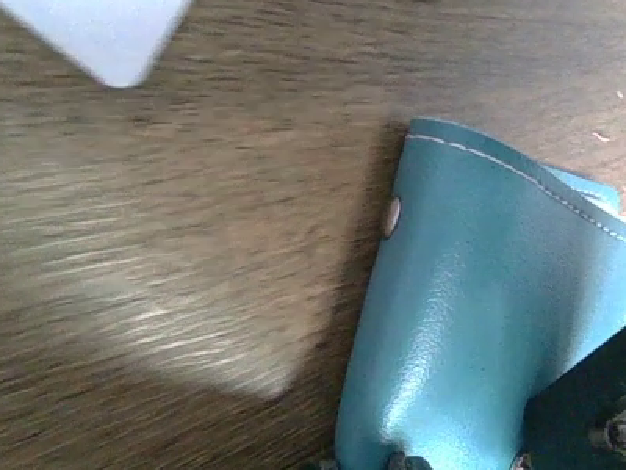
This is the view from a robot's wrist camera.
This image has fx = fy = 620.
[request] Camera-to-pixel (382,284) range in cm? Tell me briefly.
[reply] Roughly 9.1 cm.
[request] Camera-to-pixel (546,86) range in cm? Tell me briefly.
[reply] Roughly 12.5 cm.
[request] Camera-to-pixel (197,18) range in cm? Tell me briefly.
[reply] Roughly 7.3 cm.
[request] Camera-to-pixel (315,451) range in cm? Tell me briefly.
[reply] Roughly 9.6 cm.
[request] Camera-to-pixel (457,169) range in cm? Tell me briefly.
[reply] Roughly 9.0 cm.
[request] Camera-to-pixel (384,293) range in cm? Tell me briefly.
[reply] Roughly 9.1 cm.
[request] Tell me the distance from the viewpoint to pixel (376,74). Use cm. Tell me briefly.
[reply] 9.3 cm from the camera.
